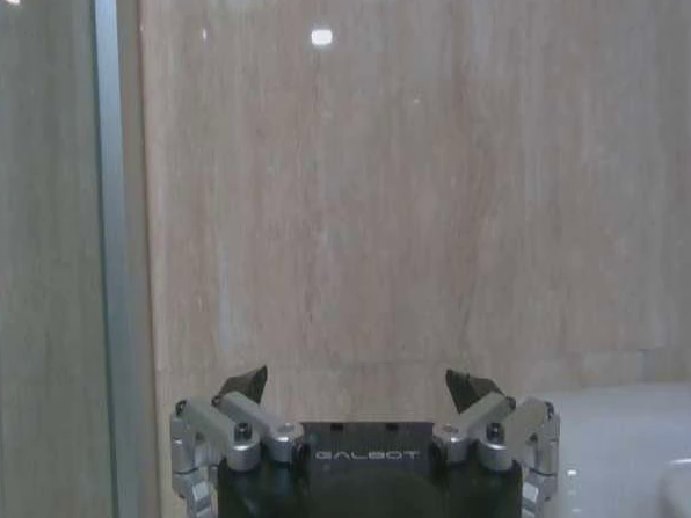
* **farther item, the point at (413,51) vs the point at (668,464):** point at (413,51)
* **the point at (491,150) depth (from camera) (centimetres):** 42.0
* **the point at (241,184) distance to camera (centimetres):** 41.8
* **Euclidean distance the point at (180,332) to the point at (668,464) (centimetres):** 46.8
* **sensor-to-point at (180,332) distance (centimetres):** 44.1
